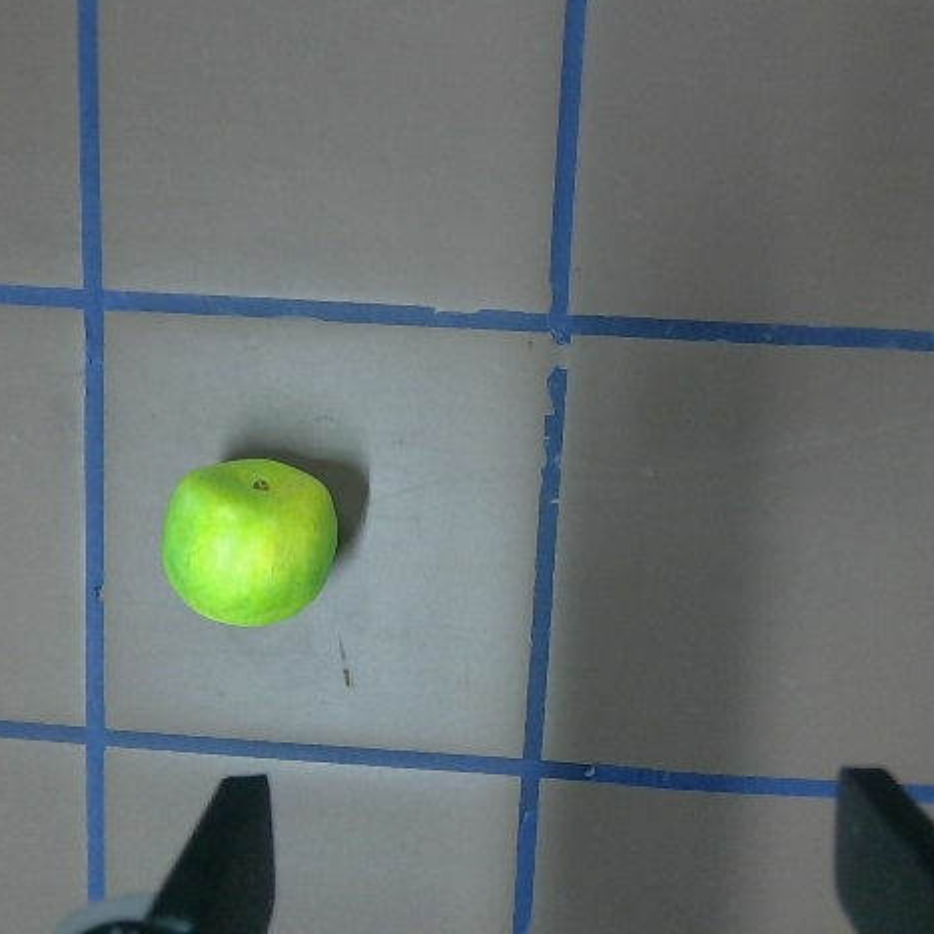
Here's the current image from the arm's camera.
How far laterally do the gripper fingers have to travel to be aligned with the green apple?
1. 0.114 meters right
2. 0.114 meters left
2
Still short of the green apple after the jaws advance 0.1 meters straight ahead?
1. Yes
2. No
1
